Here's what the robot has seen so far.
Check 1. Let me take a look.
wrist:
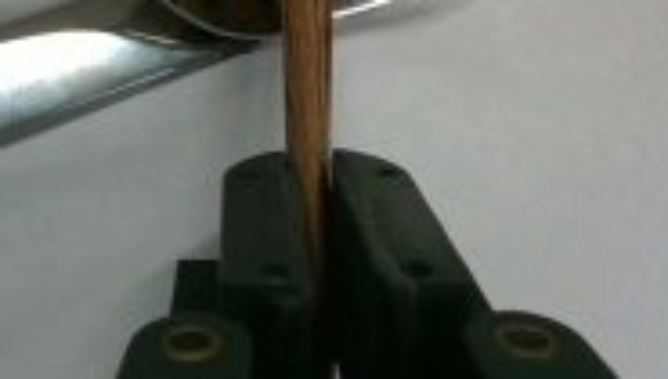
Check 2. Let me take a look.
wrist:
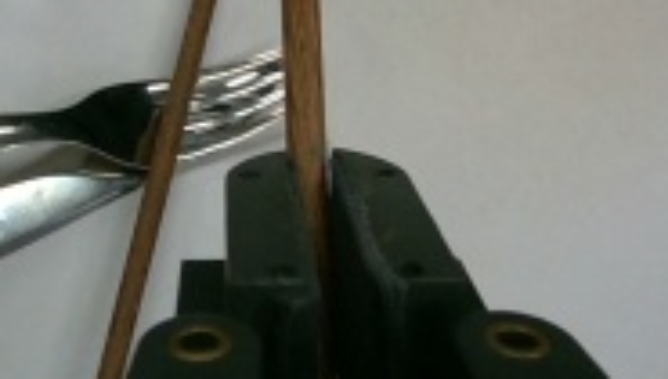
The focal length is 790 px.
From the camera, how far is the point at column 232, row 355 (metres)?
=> ~0.068 m
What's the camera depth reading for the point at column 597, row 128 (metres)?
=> ~0.265 m
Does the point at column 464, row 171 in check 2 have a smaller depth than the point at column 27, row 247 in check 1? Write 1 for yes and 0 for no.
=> 0
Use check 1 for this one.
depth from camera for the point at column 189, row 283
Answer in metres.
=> ~0.087 m
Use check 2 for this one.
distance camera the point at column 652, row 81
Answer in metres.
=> ~0.284 m
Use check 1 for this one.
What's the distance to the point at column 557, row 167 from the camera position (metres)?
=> ~0.152 m
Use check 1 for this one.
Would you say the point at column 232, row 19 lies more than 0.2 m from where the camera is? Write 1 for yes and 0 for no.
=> 0
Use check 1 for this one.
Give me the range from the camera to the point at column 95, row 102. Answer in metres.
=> ~0.113 m
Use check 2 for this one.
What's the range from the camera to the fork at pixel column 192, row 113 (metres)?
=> ~0.203 m
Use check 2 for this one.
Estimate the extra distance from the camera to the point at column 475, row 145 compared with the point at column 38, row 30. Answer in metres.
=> ~0.048 m
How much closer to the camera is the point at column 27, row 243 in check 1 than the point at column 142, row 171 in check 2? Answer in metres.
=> 0.086 m
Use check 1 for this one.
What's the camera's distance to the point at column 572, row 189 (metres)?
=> ~0.152 m
